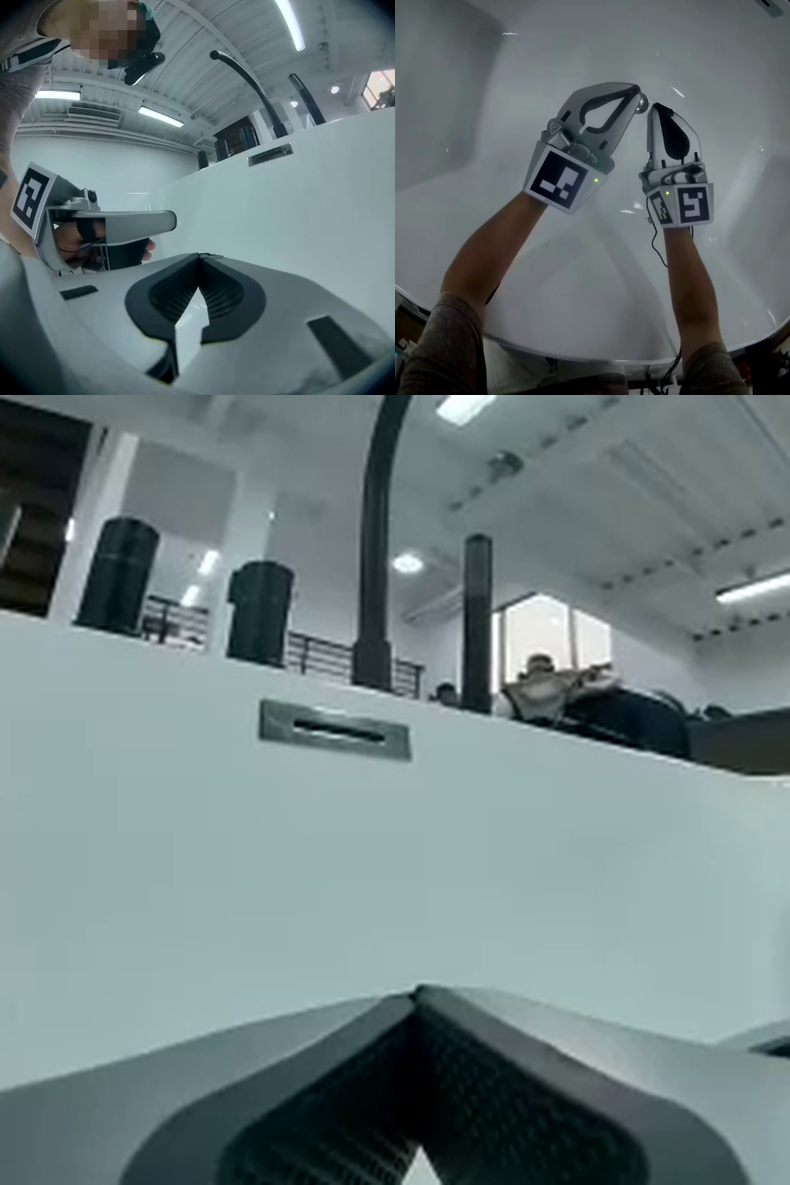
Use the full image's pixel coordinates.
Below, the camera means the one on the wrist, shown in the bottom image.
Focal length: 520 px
**Is point 198,455 nearer to the camera than the dark curved faucet at 379,504, or the other way round?**
The dark curved faucet at 379,504.

**what's the real distance point 649,840 to the dark curved faucet at 379,504
[centimetres] Roughly is fine.**
44 centimetres.

**Check: the overflow plate at 334,732 nearer than 30 centimetres to camera? Answer yes or no.**
No.

